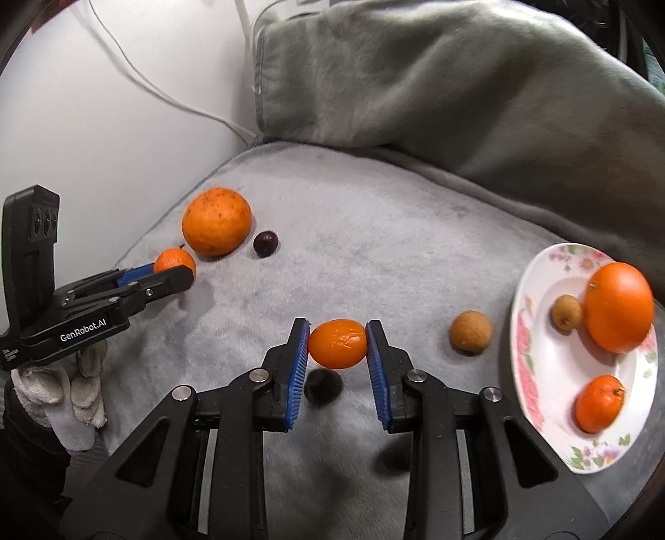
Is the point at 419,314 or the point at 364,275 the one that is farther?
the point at 364,275

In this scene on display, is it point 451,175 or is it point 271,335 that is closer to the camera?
point 271,335

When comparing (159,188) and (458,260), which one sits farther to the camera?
(159,188)

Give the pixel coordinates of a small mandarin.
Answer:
(599,404)

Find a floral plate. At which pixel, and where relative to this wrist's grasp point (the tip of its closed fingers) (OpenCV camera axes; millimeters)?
(536, 374), offset (127, 34, -17)

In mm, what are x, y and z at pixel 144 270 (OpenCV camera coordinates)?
(-161, 7, 173)

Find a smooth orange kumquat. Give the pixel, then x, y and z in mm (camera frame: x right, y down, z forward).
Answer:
(338, 344), at (2, 36, 107)

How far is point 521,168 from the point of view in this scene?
18.5cm

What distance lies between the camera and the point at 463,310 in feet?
0.542

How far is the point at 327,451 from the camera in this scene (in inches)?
4.83

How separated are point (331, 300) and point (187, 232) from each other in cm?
15.0

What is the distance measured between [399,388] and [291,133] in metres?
0.357

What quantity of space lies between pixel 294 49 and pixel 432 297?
0.331 meters

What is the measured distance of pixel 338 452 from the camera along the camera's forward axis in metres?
0.121

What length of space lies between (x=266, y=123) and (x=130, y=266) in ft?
0.886

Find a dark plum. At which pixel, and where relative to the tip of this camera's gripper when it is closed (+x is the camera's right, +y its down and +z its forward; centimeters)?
[322,385], offset (-0.8, 3.5, 0.6)

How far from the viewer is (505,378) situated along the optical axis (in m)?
0.128

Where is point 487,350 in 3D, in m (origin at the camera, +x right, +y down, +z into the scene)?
(0.104, 0.060, 0.144)

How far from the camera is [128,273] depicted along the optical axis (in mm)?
163

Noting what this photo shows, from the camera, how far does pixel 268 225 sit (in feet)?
0.834

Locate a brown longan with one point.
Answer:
[566,312]

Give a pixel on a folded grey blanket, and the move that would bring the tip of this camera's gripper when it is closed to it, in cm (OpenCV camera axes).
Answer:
(457, 83), offset (10.7, -19.3, 3.5)

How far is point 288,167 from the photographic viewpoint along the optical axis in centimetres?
31.6
